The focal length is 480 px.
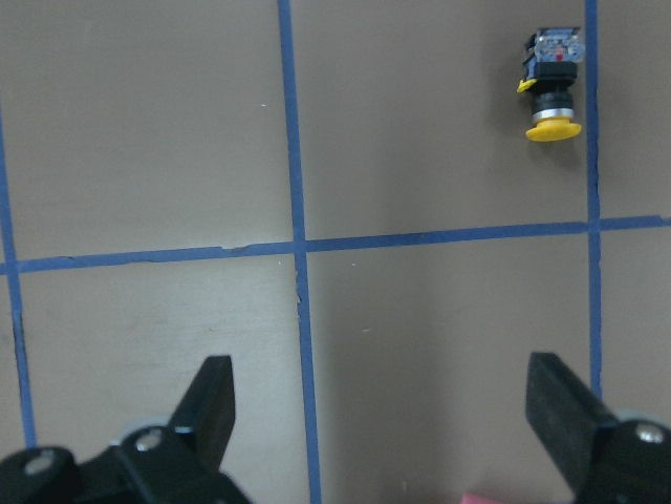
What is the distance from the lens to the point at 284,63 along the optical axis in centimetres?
39.1

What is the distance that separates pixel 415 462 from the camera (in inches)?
14.94

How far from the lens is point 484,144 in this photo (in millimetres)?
385

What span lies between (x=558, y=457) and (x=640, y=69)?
0.387 m

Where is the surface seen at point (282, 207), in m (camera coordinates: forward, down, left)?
(0.387, -0.035, 0.046)

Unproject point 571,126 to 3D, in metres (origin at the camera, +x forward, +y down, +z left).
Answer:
(0.369, -0.095, -0.177)

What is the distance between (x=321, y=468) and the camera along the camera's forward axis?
382 mm

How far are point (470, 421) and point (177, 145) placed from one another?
317mm

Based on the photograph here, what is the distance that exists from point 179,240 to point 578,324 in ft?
1.058

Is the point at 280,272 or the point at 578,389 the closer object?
the point at 578,389

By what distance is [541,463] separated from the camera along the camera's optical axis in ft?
1.258

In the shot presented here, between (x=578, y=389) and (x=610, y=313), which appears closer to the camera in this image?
(x=578, y=389)

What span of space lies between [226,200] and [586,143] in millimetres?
292

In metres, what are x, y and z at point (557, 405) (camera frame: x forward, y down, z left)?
(0.122, 0.039, -0.055)

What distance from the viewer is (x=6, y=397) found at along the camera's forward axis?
0.378 metres

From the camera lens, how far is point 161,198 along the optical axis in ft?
1.253

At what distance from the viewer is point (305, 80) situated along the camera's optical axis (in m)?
0.389

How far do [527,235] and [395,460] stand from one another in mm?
206

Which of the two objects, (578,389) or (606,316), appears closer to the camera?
(578,389)

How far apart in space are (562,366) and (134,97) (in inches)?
14.80

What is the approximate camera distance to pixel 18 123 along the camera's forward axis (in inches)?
15.21
